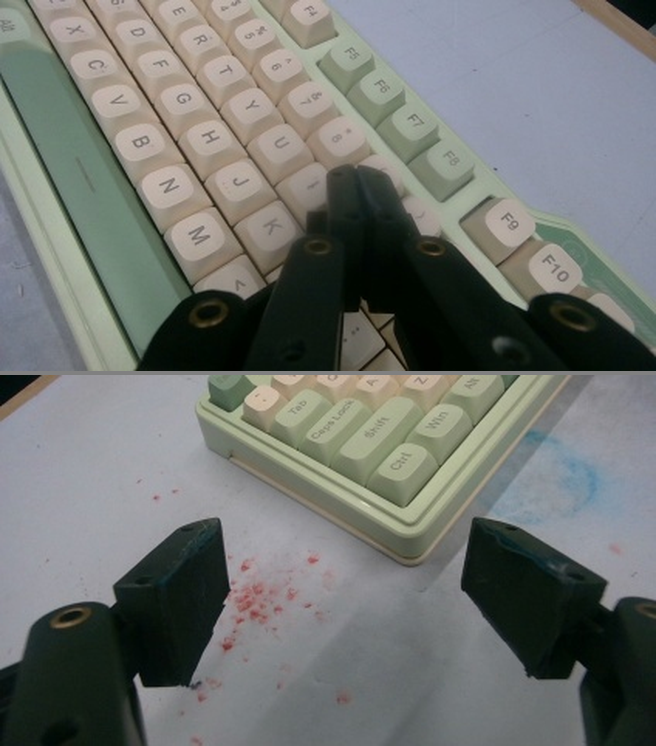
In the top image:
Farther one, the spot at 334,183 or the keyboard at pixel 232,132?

The keyboard at pixel 232,132

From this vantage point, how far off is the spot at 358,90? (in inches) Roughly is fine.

5 inches

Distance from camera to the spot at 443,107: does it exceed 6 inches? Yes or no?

Yes

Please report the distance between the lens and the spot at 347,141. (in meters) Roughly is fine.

0.12 meters

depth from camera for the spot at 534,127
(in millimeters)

194 millimeters

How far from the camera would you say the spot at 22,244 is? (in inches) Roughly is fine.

4 inches

